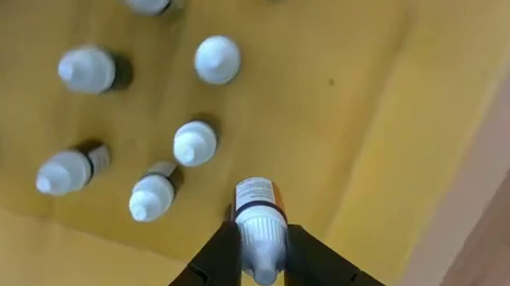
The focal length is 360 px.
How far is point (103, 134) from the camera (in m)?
0.184
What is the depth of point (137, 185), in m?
0.153
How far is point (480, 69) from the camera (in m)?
0.166
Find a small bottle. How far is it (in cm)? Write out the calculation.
Location: (68, 171)
Endpoints: (64, 151), (81, 187)
Size in pixels = sqrt((81 - 64)^2 + (187 - 151)^2) = 40 px
Actual size: about 1.7 cm
Depth = focal length * actual size / size in pixels = 360 * 1.7 / 40 = 15.3 cm
